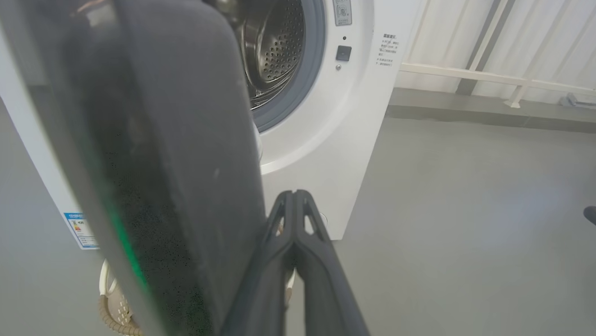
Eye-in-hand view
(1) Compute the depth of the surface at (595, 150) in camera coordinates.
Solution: Its depth is about 1.344 metres.
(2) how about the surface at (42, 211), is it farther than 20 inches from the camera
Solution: Yes.
